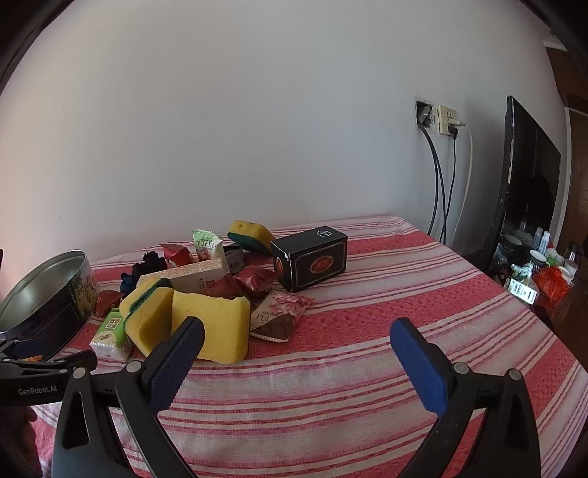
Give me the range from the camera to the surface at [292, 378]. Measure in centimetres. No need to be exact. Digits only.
17
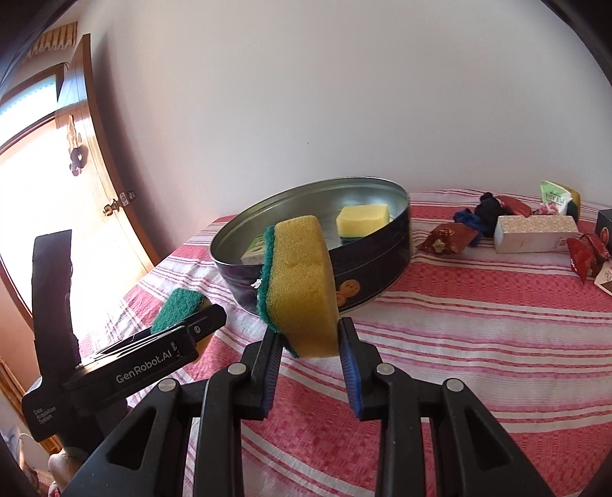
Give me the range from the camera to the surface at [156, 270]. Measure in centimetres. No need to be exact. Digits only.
49
